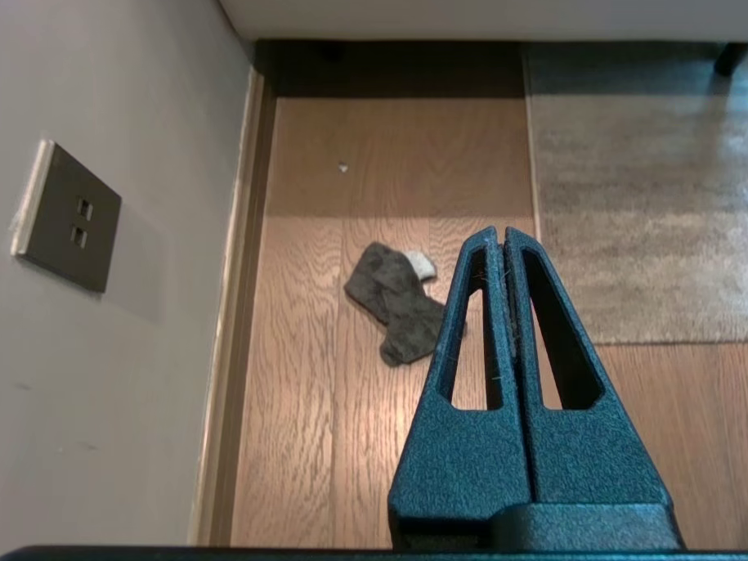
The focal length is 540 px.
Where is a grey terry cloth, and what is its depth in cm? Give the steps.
Location: (383, 285)
Edges: (367, 248), (425, 355)
Span in pixels = √((425 - 367)² + (355 - 248)²) = 122 px
Actual span ≈ 16.6 cm
Distance = focal length · actual span / span in pixels = 540 · 16.6 / 122 = 73.5 cm
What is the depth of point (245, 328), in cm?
70.7
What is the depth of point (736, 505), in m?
0.68
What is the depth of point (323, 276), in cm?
75.9
